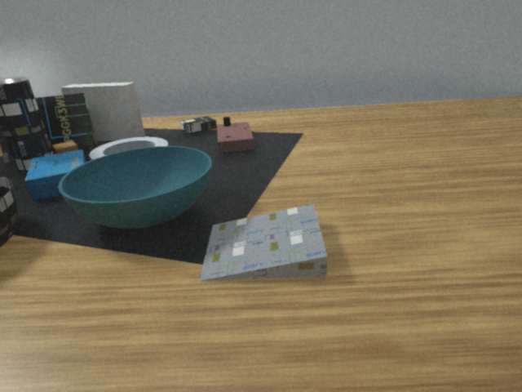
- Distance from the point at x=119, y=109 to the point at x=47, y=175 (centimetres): 23.6
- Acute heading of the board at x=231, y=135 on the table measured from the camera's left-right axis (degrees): 83
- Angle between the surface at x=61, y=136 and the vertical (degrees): 22
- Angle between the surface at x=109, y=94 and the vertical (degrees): 0
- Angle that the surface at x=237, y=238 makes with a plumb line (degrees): 79
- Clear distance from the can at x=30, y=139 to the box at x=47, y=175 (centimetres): 1.2
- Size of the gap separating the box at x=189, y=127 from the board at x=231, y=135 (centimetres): 3.8
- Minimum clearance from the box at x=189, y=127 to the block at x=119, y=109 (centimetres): 7.0
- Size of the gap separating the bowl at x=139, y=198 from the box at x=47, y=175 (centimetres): 4.6
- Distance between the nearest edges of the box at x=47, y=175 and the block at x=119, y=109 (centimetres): 13.4
